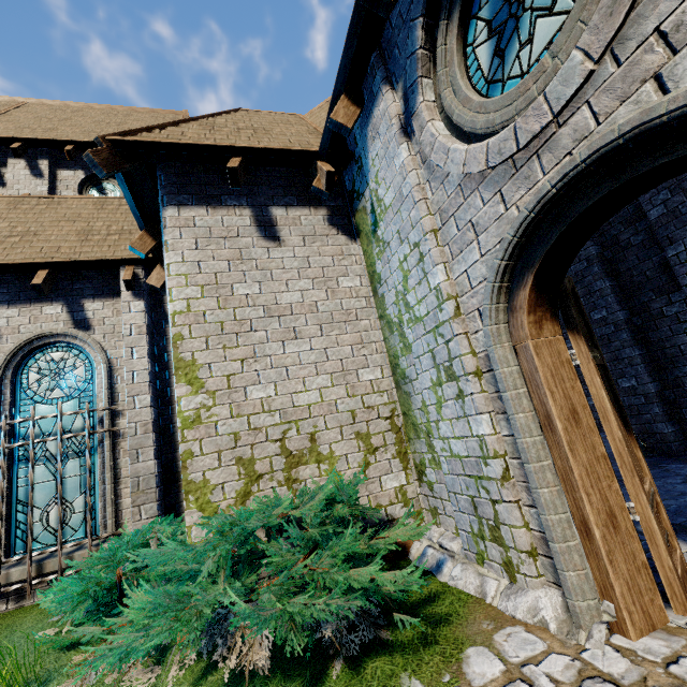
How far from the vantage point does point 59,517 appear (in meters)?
5.79

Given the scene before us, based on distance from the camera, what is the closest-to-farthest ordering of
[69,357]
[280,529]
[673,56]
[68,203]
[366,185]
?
[673,56]
[280,529]
[366,185]
[69,357]
[68,203]

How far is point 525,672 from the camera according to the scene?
2.16m

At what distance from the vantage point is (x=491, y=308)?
2.79m

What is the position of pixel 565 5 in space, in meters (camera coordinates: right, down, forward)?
(1.49, -2.27, 2.31)

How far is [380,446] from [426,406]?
125cm

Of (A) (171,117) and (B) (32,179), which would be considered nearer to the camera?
(B) (32,179)

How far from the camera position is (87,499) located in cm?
600

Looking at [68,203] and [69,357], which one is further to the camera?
[68,203]

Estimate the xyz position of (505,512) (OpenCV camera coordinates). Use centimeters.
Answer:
(138, 144, 293)

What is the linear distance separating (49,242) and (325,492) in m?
8.07

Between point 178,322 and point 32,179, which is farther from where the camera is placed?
point 32,179

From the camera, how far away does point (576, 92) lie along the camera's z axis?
205 centimetres

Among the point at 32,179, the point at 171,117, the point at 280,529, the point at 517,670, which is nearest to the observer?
the point at 517,670

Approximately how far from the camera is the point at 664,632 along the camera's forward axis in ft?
7.32

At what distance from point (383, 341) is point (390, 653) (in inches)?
141

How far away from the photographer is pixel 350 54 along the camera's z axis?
4.03 m

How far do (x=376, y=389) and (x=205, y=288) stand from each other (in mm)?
2844

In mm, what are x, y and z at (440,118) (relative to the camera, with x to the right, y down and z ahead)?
(975, -2258, 3449)

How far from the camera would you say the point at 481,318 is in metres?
3.07

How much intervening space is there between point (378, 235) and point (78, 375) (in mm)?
6406

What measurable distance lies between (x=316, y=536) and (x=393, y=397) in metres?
2.23

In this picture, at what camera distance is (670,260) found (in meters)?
6.04
